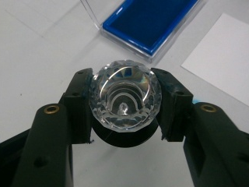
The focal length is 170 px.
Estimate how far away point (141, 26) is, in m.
0.223
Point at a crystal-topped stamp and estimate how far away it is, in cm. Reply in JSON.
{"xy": [125, 98], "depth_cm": 9.8}
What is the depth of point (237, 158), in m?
0.053
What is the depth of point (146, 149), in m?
0.179
